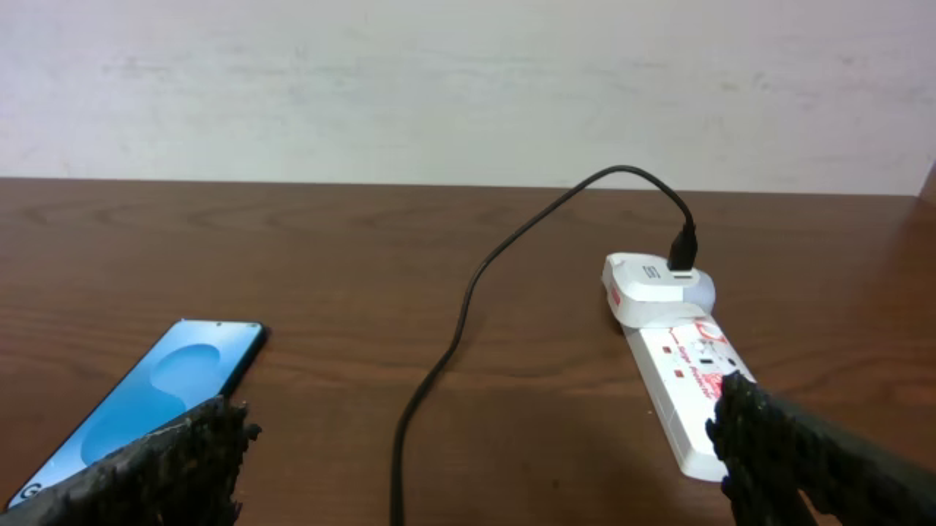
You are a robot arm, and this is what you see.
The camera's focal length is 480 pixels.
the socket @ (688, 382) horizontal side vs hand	right
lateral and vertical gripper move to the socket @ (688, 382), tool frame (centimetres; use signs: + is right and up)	14, -12
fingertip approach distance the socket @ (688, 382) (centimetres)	17
